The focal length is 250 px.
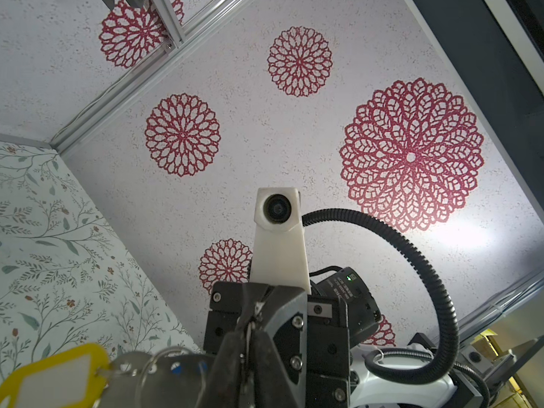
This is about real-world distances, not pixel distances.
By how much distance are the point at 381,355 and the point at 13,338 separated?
466mm

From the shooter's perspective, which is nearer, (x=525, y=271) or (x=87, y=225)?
(x=87, y=225)

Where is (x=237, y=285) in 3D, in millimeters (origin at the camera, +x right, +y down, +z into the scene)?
(-28, 59, 191)

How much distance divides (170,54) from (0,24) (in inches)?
13.27

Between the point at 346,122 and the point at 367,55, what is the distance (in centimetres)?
16.7

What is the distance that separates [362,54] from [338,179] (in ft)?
1.021

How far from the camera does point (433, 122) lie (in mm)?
714

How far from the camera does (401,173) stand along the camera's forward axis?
72.0 cm

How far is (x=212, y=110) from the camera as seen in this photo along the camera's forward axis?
2.172 ft

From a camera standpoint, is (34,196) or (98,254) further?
(98,254)

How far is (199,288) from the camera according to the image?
0.699 metres

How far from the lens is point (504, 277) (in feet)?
2.540

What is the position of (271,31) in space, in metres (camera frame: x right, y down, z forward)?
(-0.005, -0.424, 0.656)

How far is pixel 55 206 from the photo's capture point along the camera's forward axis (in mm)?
469

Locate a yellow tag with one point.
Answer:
(47,388)

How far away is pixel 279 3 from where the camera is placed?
0.652 meters

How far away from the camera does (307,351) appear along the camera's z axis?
0.176 meters

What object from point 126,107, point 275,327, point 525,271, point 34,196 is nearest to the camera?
point 275,327
